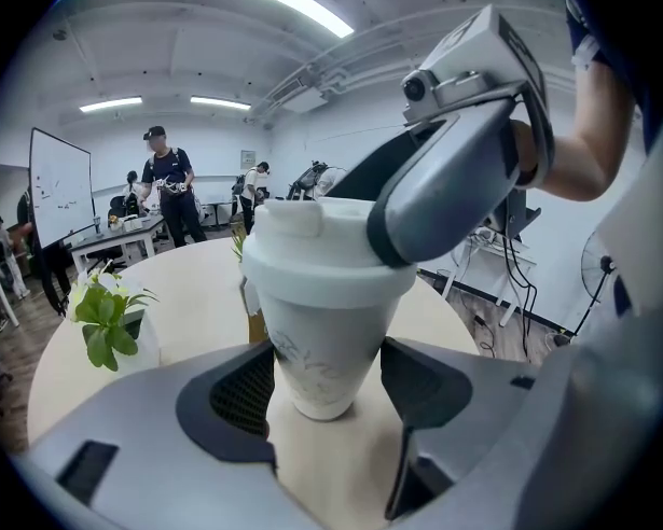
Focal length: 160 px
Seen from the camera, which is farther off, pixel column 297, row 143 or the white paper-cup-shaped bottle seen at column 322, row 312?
I think pixel column 297, row 143.
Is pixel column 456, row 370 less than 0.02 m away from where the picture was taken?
No
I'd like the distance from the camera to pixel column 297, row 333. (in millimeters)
About 62 mm.
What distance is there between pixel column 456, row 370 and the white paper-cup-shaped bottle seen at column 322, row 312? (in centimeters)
It comes to 5.1 cm.
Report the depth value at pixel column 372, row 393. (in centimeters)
It's 16.0 cm away.
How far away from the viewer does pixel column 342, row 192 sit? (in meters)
It's 0.130 m away.
